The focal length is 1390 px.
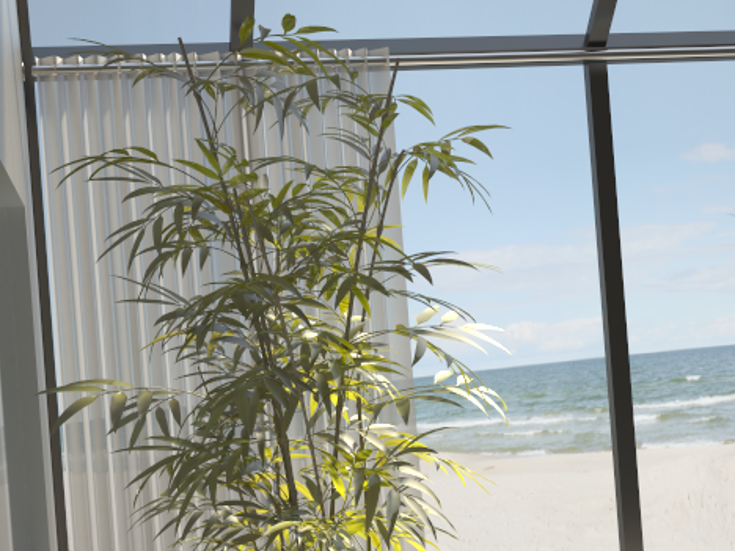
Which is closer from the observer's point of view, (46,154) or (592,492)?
(46,154)

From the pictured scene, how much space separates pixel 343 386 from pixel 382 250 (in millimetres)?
2676

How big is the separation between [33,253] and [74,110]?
1.85 feet

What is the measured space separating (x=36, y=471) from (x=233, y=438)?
165cm

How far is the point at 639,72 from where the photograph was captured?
15.6 m

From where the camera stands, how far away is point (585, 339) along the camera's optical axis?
15.7 m

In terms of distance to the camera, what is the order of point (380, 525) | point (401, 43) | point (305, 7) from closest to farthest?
point (380, 525) → point (401, 43) → point (305, 7)

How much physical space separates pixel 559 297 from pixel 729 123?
2.79m

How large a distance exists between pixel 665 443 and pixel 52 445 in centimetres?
1181

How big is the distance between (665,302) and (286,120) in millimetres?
11376

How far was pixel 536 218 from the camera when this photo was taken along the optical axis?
15.7 m

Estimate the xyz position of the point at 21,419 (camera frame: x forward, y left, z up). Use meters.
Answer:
(3.80, 0.91, -0.38)

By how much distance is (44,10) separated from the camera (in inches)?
575

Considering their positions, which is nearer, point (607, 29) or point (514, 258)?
point (607, 29)

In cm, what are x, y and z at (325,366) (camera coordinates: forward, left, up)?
(240, 7, -16)

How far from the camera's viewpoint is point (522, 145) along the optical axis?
51.4 feet

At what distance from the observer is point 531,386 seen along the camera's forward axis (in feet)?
51.4

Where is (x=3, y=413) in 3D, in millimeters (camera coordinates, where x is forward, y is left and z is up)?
(2974, 749, -286)

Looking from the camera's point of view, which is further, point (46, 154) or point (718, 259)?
point (718, 259)

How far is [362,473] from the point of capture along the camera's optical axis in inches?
86.3

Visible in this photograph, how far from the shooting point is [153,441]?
15.7 feet

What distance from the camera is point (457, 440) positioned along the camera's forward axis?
15.6 m

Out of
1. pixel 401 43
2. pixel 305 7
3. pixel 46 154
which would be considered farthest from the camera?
pixel 305 7
